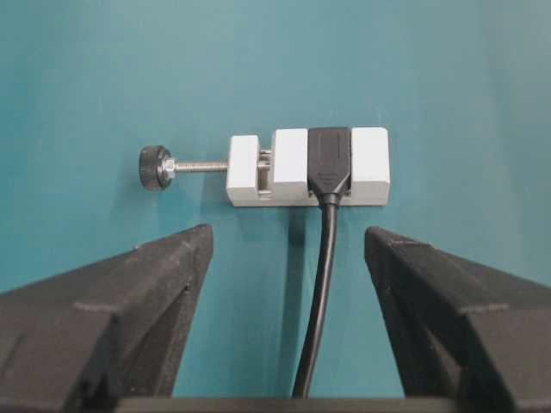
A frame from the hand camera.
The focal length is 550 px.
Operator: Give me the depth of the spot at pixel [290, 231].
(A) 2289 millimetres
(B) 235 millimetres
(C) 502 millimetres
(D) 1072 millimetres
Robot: (B) 235 millimetres
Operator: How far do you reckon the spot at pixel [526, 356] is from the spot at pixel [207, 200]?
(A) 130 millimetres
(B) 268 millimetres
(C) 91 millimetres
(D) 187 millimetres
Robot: (D) 187 millimetres
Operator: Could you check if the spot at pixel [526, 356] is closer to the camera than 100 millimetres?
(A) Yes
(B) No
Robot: (A) Yes
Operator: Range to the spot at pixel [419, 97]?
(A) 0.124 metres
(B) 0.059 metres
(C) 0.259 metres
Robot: (C) 0.259 metres
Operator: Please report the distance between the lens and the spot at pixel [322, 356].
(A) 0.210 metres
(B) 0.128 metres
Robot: (A) 0.210 metres
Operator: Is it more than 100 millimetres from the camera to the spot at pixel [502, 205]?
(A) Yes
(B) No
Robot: (A) Yes
